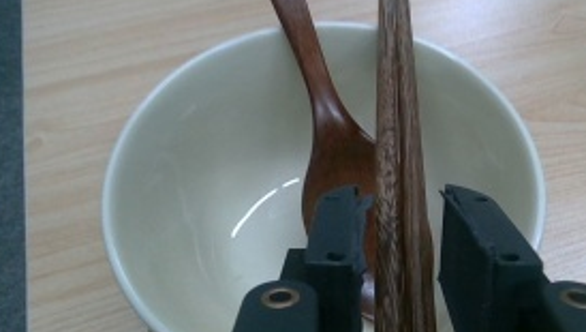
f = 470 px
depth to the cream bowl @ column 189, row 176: 16.2 centimetres
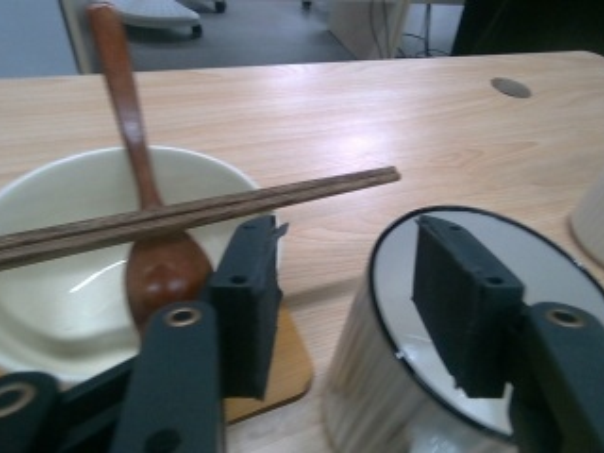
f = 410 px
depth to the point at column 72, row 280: 20.0 centimetres
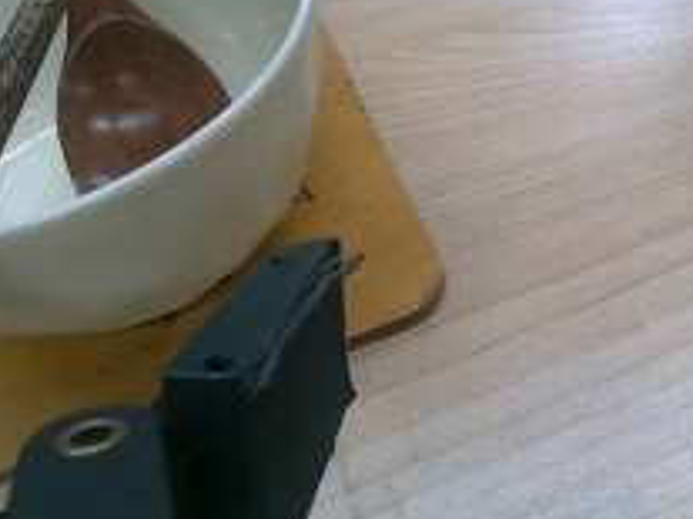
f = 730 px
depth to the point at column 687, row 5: 23.7 centimetres
